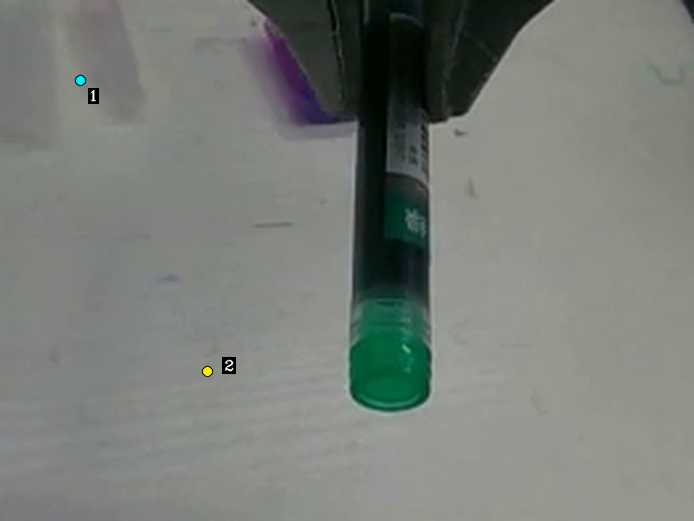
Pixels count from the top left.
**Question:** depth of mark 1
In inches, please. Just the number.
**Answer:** 10.6

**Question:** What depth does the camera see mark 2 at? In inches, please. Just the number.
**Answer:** 9.5

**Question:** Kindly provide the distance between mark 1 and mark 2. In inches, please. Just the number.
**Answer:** 3.3

